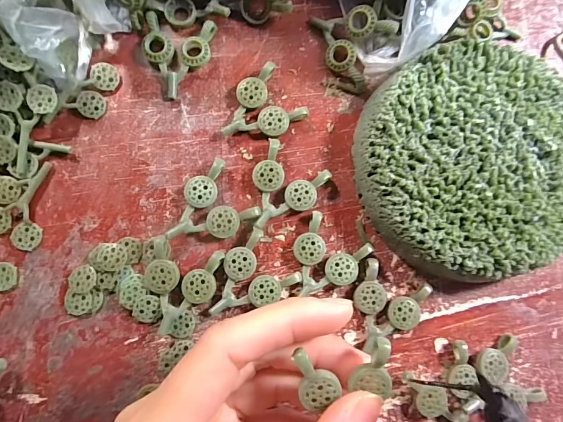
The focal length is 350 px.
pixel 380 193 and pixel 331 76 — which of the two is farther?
pixel 331 76

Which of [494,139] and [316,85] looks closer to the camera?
[494,139]

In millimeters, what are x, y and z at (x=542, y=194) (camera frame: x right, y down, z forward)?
(109, -7, 146)

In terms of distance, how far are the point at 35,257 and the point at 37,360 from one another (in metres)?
0.042

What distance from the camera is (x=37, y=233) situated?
0.492 feet

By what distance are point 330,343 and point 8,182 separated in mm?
147

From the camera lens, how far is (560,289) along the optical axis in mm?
166

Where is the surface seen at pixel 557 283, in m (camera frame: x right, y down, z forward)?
(0.131, 0.034, 0.166)

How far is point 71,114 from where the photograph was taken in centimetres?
15.7

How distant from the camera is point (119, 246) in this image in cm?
15.1

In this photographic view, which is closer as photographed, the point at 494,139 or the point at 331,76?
the point at 494,139

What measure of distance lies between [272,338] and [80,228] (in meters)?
0.100

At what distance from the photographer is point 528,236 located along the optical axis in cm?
14.3

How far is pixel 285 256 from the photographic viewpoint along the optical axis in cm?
15.8

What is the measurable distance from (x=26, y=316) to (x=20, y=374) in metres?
0.023

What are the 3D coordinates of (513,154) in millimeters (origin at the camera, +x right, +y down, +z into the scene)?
(96, -23, 145)

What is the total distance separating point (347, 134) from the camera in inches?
6.57

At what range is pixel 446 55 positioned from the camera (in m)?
0.151

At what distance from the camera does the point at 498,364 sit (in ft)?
0.501

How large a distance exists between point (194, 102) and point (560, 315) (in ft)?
0.649

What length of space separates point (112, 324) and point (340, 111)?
139 millimetres
